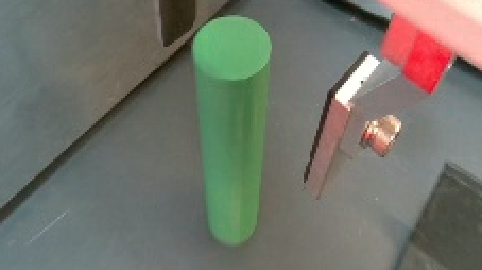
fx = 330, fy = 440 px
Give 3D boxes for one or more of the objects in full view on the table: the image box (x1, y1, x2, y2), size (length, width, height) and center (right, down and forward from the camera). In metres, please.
1. green cylinder: [193, 15, 272, 247], [0.030, 0.030, 0.100], [-0.005, 0.010, 0.175] m

